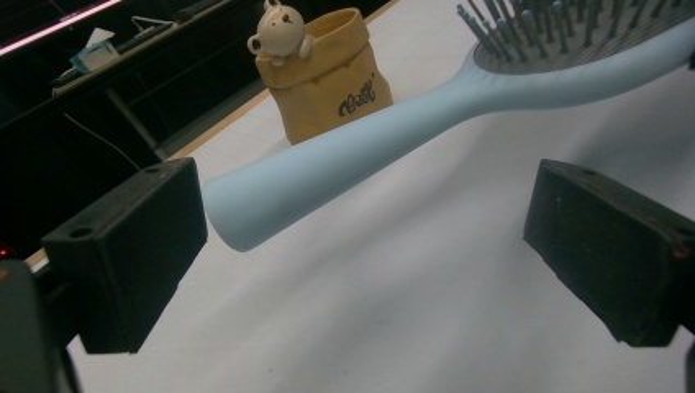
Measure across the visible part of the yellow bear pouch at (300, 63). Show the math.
Actual size ≈ 7.6 cm
Endpoints: (262, 79), (370, 35)
Apparent size = sqrt((370 - 262)^2 + (79 - 35)^2) = 117 px
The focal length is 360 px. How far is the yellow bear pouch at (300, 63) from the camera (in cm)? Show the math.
Depth = focal length * actual size / apparent size = 360 * 7.6 / 117 = 23.4 cm
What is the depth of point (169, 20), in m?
1.444
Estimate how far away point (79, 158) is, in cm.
133.4
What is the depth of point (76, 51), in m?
1.280
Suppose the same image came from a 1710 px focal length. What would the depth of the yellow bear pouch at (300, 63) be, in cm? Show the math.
Depth = focal length * actual size / apparent size = 1710 * 7.6 / 117 = 111.1 cm
